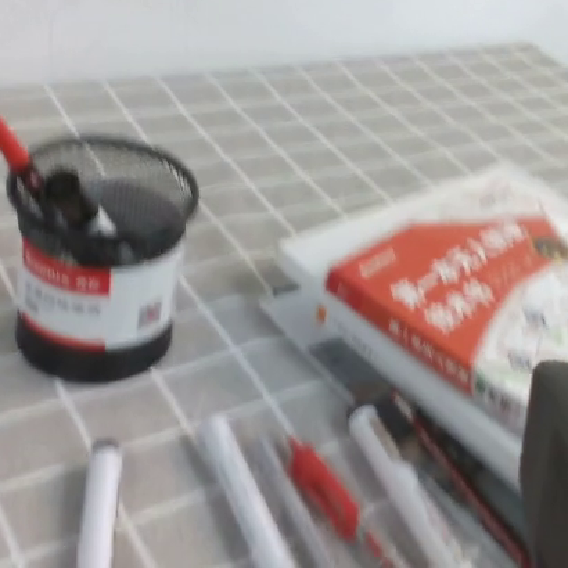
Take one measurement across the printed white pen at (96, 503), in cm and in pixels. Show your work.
Actual span ≈ 1.4 cm
Edge pixels: (83, 502), (116, 505)
Apparent span = √((116 - 83)² + (505 - 502)²) = 33 px
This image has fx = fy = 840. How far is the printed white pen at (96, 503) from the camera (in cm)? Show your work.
Distance = focal length · actual span / apparent span = 840 · 1.4 / 33 = 35.6 cm
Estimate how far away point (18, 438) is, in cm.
39.9
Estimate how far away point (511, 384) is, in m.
0.403
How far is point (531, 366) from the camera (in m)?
0.414
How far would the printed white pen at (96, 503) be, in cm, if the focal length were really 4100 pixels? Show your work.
Distance = focal length · actual span / apparent span = 4100 · 1.4 / 33 = 173.9 cm
